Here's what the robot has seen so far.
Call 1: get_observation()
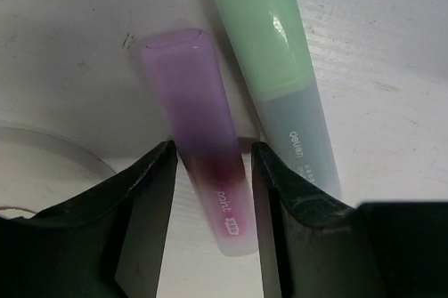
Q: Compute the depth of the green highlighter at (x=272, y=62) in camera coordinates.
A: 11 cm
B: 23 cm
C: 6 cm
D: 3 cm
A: A
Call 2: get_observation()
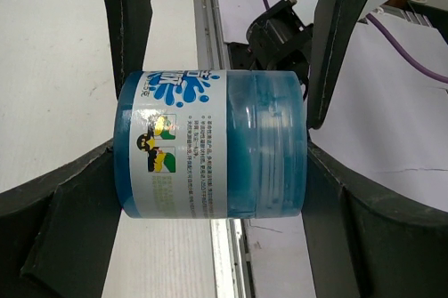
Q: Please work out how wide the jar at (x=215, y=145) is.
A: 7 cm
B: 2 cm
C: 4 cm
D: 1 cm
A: A
